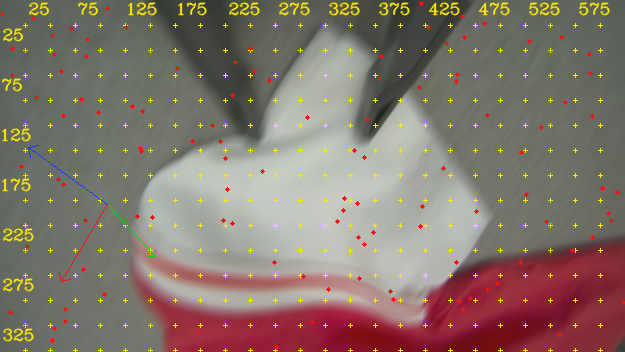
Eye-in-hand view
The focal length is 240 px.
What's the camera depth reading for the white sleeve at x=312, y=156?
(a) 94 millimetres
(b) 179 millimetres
a
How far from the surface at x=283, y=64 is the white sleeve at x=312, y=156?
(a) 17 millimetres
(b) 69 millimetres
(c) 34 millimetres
c
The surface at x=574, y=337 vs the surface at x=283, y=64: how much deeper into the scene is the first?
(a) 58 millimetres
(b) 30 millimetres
a
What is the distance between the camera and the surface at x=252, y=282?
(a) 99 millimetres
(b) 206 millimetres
a
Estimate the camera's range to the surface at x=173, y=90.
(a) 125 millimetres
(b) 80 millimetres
b
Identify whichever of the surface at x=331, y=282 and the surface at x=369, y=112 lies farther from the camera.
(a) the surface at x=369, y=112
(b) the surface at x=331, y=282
b
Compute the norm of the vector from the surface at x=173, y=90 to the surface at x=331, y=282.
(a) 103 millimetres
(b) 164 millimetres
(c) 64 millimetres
a
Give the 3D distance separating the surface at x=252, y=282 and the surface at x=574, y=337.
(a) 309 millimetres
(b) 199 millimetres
b
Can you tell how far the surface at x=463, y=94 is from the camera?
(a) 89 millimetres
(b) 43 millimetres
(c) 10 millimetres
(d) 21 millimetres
a
